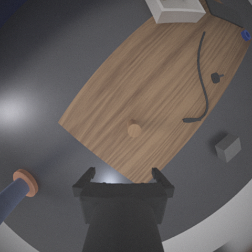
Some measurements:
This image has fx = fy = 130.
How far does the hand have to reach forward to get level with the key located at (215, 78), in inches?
3.8 inches along the approach axis.
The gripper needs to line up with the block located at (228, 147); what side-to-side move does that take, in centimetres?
Roughly 24.4 centimetres to the right for the block located at (228, 147).
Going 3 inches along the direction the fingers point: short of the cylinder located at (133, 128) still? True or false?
False
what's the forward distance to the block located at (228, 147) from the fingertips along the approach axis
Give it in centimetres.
It's 7.1 centimetres.
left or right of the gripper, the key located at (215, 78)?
It's right for the key located at (215, 78).
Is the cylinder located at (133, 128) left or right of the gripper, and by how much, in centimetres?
For the cylinder located at (133, 128): 1.6 centimetres to the right.
